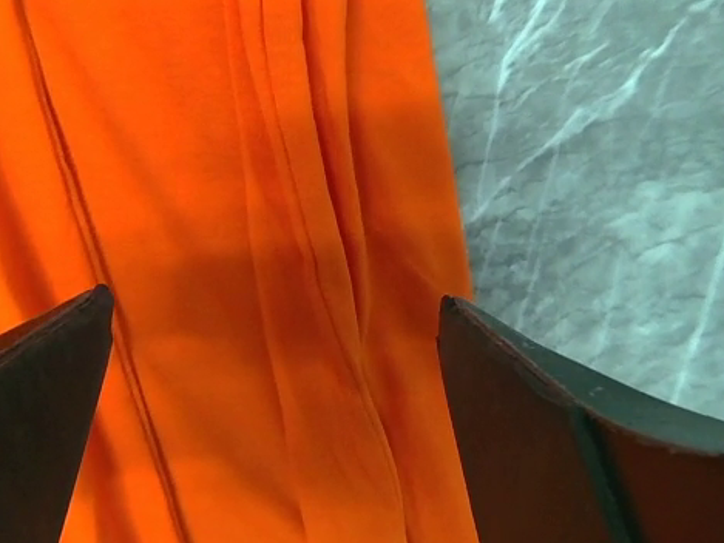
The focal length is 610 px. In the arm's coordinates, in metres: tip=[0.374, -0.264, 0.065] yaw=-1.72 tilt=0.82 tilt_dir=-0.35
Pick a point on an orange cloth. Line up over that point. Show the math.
Orange cloth: at (147, 77)
Going straight down, the gripper lands at: (252, 281)
Offset right in the picture: about -0.031 m
Offset up in the picture: about 0.061 m
Picture right, in the arm's axes = (cos(yaw), sin(yaw)) = (cos(-1.72), sin(-1.72)) = (-0.149, -0.989)
Picture up, in the arm's axes = (-sin(yaw), cos(yaw)) = (0.989, -0.149)
Move = offset right * picture right + offset up * picture up = -0.031 * (-0.149, -0.989) + 0.061 * (0.989, -0.149) = (0.065, 0.022) m
Target = tip + move = (0.374, -0.264) + (0.065, 0.022) = (0.439, -0.242) m
Length of the move = sqrt(0.065^2 + 0.022^2) = 0.069 m
Lined up before the move (within 0.02 m)? 0.069 >= 0.02, so no
